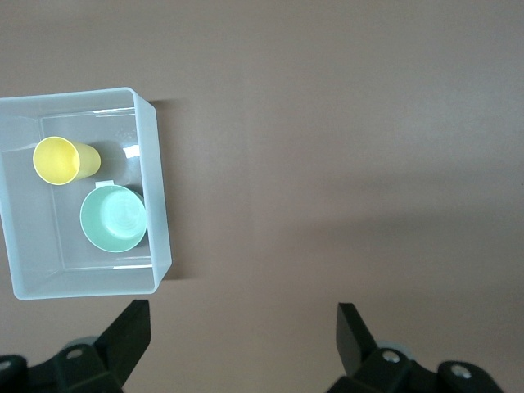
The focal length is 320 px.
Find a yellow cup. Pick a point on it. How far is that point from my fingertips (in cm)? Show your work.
Where the fingertips would meet: pixel (244, 320), depth ≈ 16.4 cm
Yellow cup: pixel (62, 161), depth ≈ 54.9 cm
Ahead = object depth − fingertip depth = 54.9 − 16.4 = 38.5 cm
Right of the fingertips ≈ -34.2 cm
Down from the fingertips ≈ -12.9 cm
Total distance = √(ahead² + right² + down²) = √(38.5² + (-34.2)² + (-12.9)²) = 53.1 cm
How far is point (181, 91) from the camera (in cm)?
56.3
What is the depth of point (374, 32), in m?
0.54
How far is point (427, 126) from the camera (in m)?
0.55
